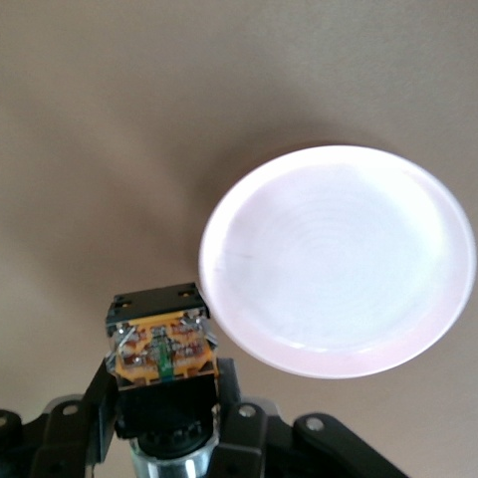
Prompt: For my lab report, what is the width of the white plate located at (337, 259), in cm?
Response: 18.5 cm

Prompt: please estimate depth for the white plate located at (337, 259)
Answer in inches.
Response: 11.2 in

